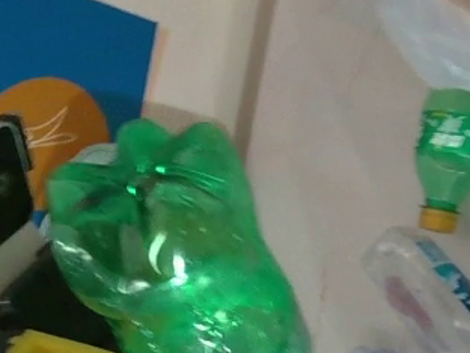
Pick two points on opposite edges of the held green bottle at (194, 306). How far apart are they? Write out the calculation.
Actual span: about 5.5 cm
Opposite edges: (117, 338), (281, 272)
Span in pixels = sqrt((281 - 117)^2 + (338 - 272)^2) = 177 px
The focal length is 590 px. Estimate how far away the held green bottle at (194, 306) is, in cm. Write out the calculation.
Distance = focal length * actual span / span in pixels = 590 * 5.5 / 177 = 18.3 cm
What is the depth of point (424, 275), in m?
0.45
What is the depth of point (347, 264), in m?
0.61
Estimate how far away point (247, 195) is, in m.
0.18
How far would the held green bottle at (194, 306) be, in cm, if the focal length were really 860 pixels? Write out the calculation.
Distance = focal length * actual span / span in pixels = 860 * 5.5 / 177 = 26.7 cm
